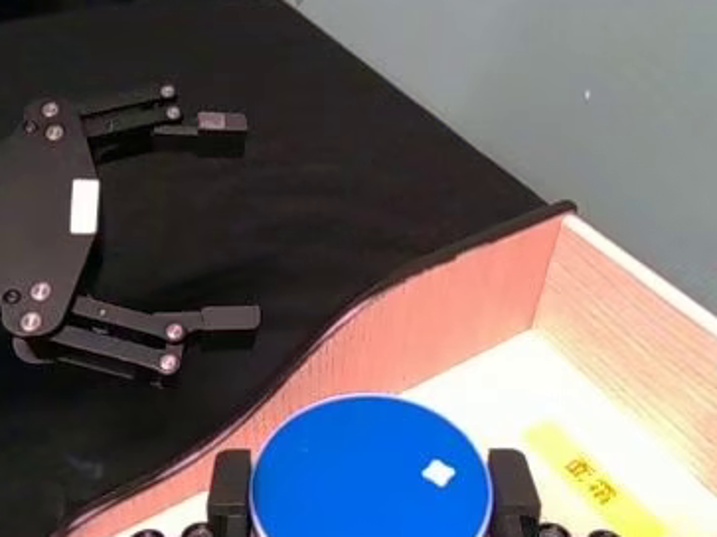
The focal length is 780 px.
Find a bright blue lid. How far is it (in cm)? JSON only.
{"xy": [372, 496], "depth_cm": 14.8}
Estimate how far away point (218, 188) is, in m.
0.499
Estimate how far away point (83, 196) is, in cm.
25.4
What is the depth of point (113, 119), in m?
0.276
